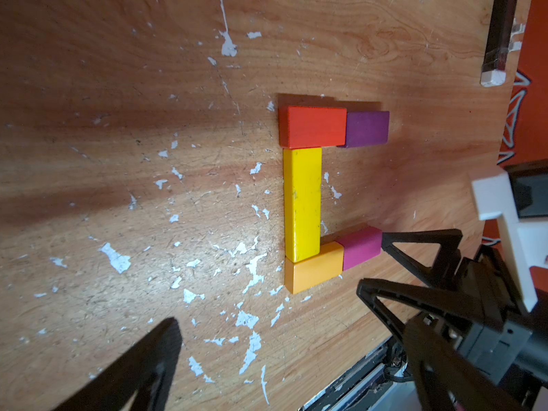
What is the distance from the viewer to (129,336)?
0.159m

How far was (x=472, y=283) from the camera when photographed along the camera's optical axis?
174 mm

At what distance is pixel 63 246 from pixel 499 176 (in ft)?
0.905

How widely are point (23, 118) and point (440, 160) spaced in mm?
407

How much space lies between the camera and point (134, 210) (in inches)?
5.64

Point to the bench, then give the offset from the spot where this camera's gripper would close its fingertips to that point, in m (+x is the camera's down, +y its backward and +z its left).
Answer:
(101, 142), offset (-0.079, -0.032, 0.098)

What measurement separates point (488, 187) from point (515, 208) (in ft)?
0.073

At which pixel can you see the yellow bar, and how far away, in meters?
(301,202), 0.188 meters

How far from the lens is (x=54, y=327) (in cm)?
13.8

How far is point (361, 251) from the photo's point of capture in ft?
0.787

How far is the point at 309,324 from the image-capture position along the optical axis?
0.815ft

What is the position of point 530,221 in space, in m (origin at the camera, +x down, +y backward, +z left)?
(0.011, -0.149, -0.180)

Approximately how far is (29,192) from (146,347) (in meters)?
0.098

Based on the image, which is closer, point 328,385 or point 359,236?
point 359,236

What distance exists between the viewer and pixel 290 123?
6.53 inches

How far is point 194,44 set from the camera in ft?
0.452

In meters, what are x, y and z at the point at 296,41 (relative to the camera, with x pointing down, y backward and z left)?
(-0.114, -0.168, -0.017)

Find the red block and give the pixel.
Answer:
(312, 126)

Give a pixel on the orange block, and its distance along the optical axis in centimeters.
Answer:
[314,272], 21.3 centimeters

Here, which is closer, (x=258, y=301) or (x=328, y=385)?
(x=258, y=301)

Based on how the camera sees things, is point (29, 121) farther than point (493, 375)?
No
